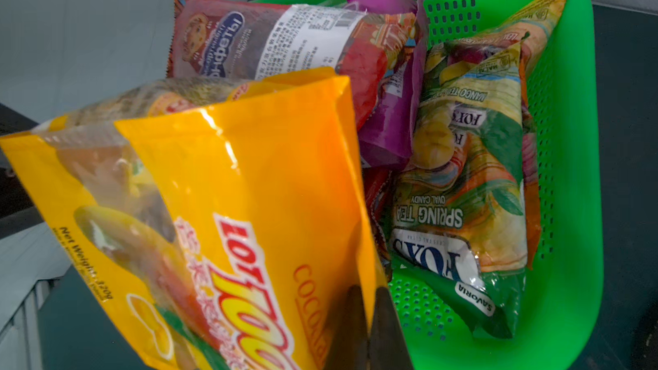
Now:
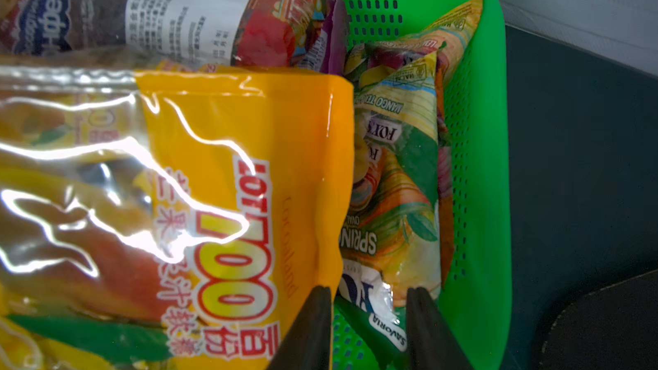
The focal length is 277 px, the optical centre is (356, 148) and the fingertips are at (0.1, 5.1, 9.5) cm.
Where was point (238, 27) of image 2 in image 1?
[341, 53]
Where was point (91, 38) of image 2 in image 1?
[237, 63]
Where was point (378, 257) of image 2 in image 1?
[464, 229]
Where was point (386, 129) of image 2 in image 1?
[470, 116]
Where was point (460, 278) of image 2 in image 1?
[547, 256]
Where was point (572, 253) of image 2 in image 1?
out of view
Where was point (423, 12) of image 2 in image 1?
[502, 6]
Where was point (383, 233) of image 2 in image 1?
[469, 207]
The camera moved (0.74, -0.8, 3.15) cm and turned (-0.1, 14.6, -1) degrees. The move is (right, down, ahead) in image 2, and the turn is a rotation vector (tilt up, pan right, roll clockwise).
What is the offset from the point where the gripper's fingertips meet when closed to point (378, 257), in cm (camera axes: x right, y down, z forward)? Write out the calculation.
Same point in image 1: (464, 229)
Lens distortion: small
Corrected for the turn = (464, 229) rotated by (0.1, -14.6, 1) degrees = (387, 225)
Shift in y = 225 - 257 = -32 px
Pixels from centre = 225 - 148 = 77 px
Depth = (focal length * move down - pixels from centre * move ahead) / shift = (277 * (-0.8) - 77 * 3.15) / (-32) = (-221.6 - 242.55) / (-32) = -464.15 / (-32) = 14.5 cm
Right of the camera: about 1.1 cm
Down from the camera: about 5.3 cm
Offset = (right, down, depth) - fingertips = (1.1, 5.3, 14.5) - (0.1, 5.1, 9.5) = (1.0, 0.2, 5.0) cm
Between the fingers? no
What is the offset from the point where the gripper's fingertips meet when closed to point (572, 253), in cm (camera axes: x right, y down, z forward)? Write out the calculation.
Same point in image 1: out of view, so can't triangulate
Estimated depth: about 20.9 cm
Right of the camera: about 16.3 cm
Down from the camera: about 7.4 cm
Offset = (right, down, depth) - fingertips = (16.3, 7.4, 20.9) - (0.1, 5.1, 9.5) = (16.2, 2.3, 11.4) cm
Between the fingers? no
